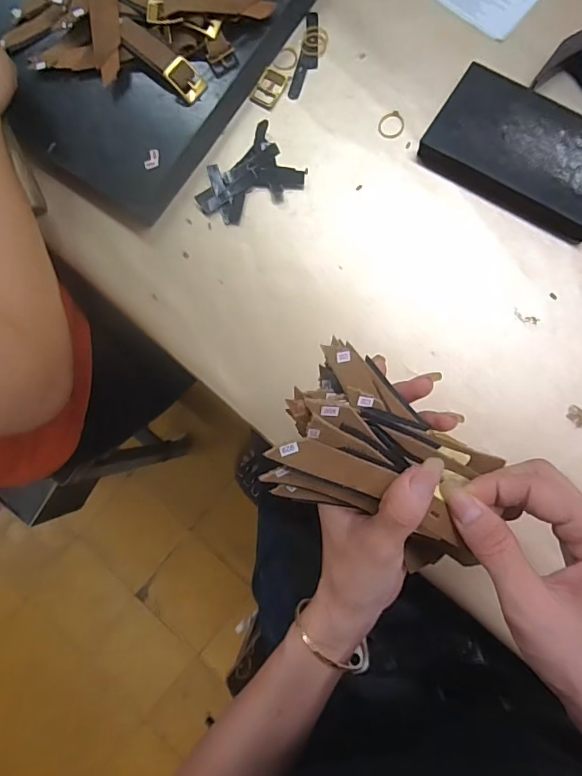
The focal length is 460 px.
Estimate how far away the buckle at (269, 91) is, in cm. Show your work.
Opposite edges: (282, 71), (259, 106)
Real size ~ 3.7 cm
Apparent size = sqrt((282 - 259)**2 + (106 - 71)**2) = 42 px
Depth = focal length * real size / apparent size = 460 * 3.7 / 42 = 40.5 cm
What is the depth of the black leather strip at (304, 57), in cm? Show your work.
Opposite edges: (316, 12), (295, 100)
Real size ~ 8.1 cm
Apparent size = sqrt((316 - 295)**2 + (100 - 12)**2) = 90 px
Depth = focal length * real size / apparent size = 460 * 8.1 / 90 = 41.4 cm
